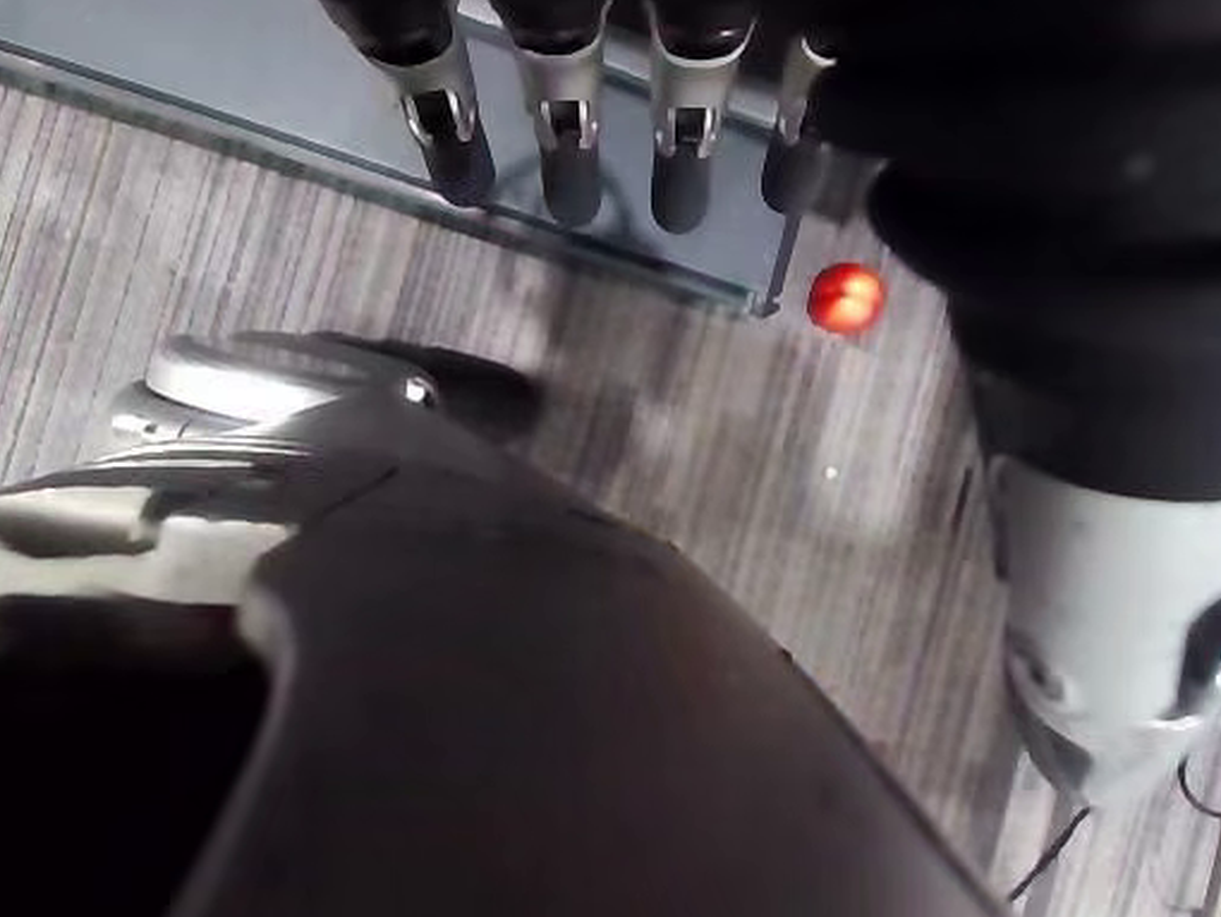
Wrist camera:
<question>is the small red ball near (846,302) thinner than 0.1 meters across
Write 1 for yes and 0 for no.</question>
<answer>1</answer>
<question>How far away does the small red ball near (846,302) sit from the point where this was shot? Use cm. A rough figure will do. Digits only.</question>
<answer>54</answer>
